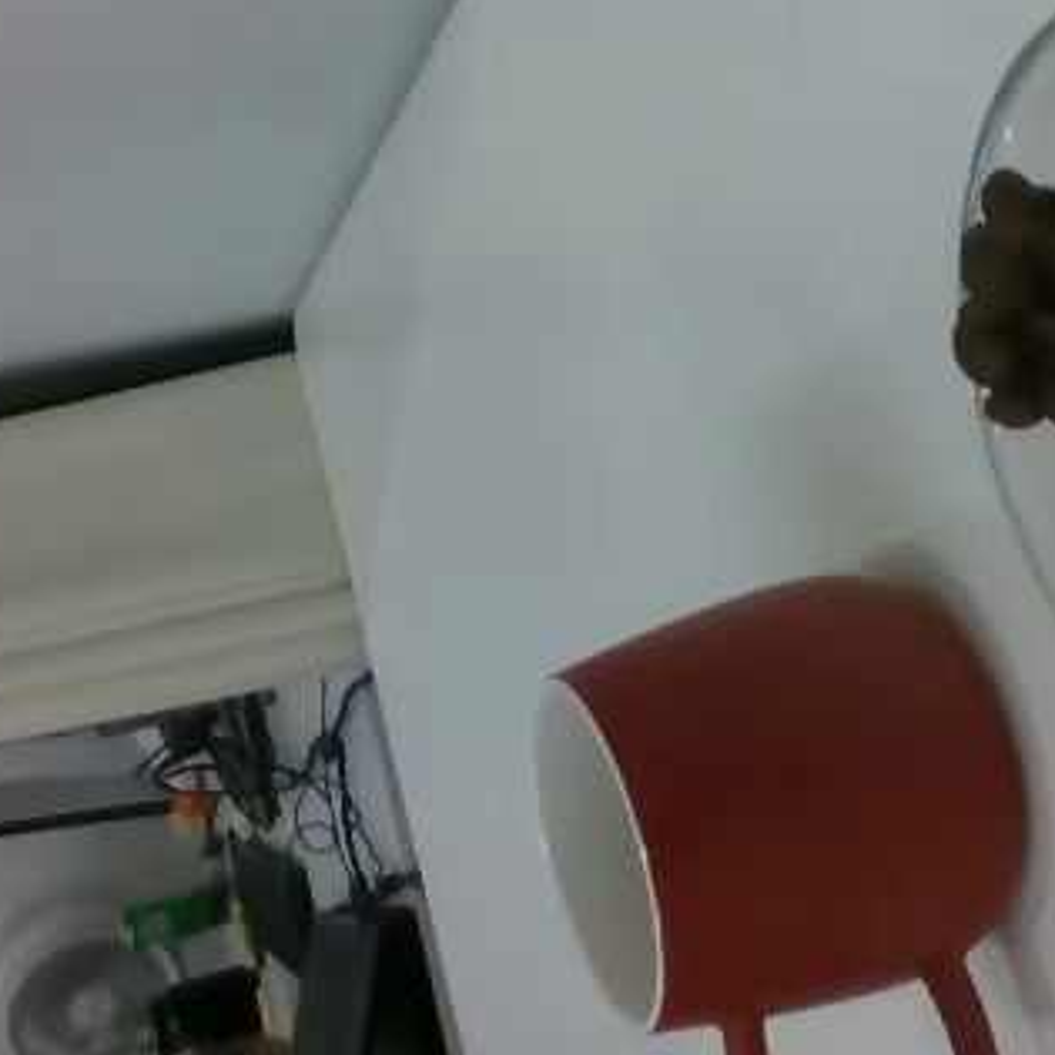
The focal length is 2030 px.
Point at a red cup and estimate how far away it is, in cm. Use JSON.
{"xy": [785, 792], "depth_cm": 40.8}
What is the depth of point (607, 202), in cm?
59.2
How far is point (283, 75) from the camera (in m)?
0.757
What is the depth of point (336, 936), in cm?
161.4
